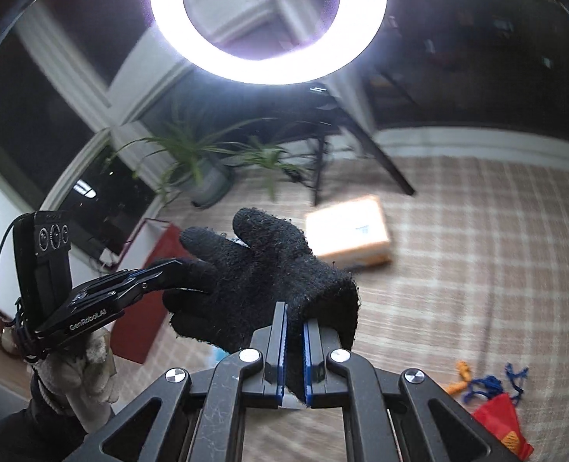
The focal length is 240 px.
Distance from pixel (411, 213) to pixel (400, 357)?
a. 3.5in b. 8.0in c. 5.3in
b. 8.0in
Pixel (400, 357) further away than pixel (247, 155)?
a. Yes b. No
b. No
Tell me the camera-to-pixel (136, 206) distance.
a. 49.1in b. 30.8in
b. 30.8in
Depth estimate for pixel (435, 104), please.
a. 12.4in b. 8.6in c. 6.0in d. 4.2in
a. 12.4in
